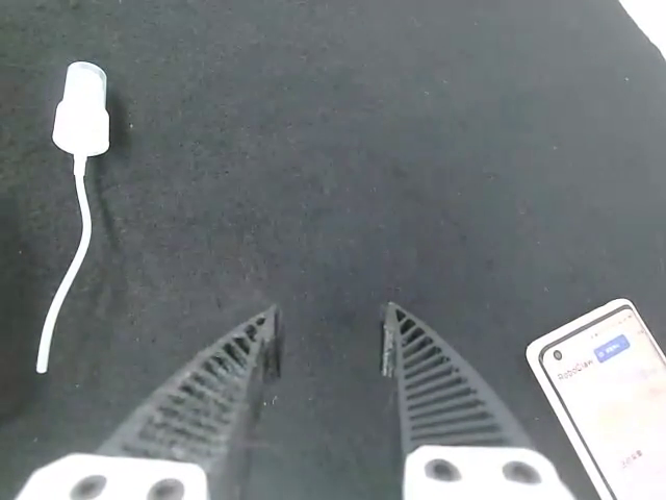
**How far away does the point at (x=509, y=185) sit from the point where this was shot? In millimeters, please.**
262 millimeters.

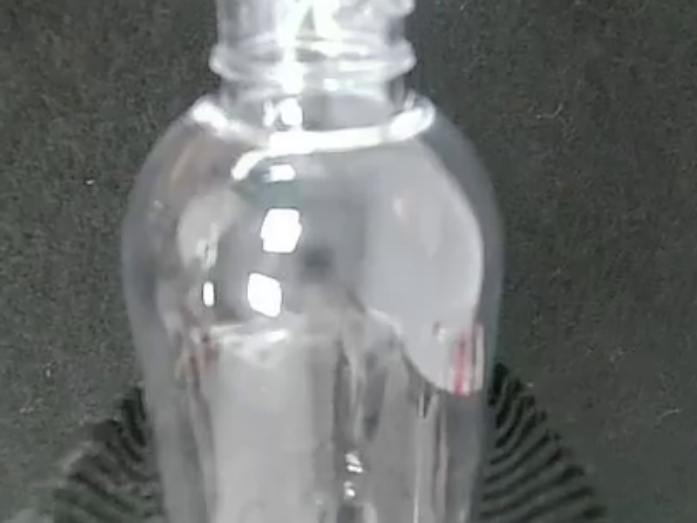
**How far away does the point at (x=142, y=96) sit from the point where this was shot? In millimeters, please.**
170 millimeters.

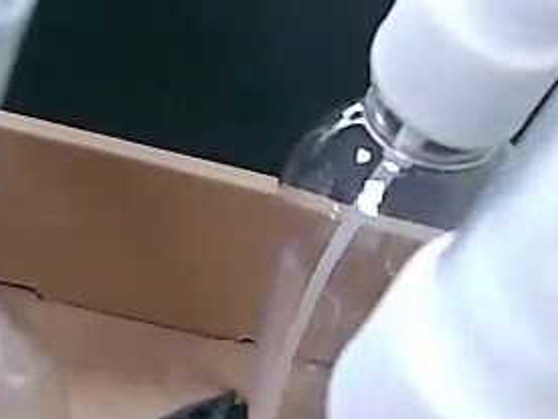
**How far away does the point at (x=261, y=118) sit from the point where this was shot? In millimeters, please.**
288 millimeters.

